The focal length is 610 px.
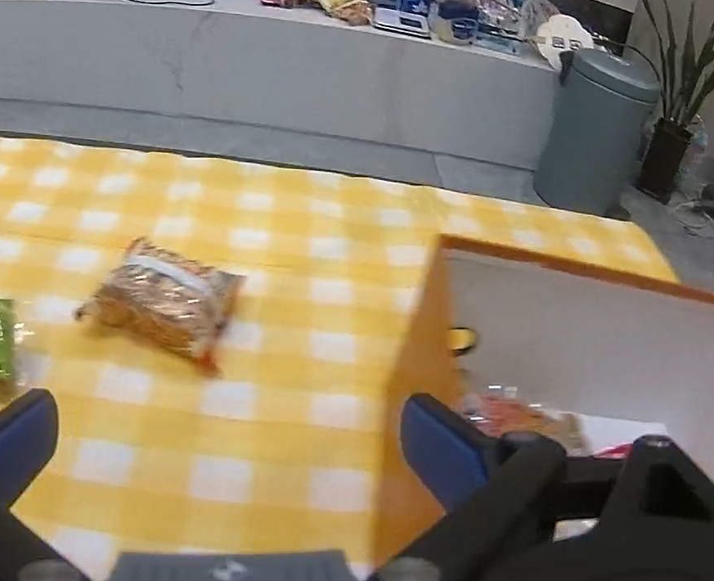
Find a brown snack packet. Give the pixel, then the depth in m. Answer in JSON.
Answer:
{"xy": [168, 301], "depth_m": 0.351}

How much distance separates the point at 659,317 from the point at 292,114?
4.424 ft

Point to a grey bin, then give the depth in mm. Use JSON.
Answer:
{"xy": [593, 129], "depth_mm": 1391}

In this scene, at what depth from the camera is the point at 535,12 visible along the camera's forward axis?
5.073ft

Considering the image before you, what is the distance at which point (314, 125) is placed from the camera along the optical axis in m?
1.573

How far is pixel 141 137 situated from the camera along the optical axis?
4.700 ft

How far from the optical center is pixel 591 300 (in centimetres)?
33.3

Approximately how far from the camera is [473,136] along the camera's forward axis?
1599 mm

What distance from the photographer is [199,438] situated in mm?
322

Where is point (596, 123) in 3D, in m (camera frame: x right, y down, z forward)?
(0.597, -0.390, 1.378)

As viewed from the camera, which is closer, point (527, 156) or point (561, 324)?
point (561, 324)

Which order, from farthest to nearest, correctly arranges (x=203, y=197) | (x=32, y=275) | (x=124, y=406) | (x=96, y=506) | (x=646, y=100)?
(x=646, y=100) > (x=203, y=197) > (x=32, y=275) > (x=124, y=406) > (x=96, y=506)

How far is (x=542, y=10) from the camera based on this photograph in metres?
1.552

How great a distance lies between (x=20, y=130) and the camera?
53.58 inches

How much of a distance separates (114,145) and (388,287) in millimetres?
1161

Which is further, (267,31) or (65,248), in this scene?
(267,31)

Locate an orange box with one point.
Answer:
(421, 358)

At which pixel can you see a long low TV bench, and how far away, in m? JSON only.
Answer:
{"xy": [159, 56], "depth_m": 1.424}

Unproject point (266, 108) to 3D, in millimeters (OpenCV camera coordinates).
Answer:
(-228, -474, 1539)

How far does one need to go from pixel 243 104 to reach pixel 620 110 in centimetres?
95.6

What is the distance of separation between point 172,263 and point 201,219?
12.4cm
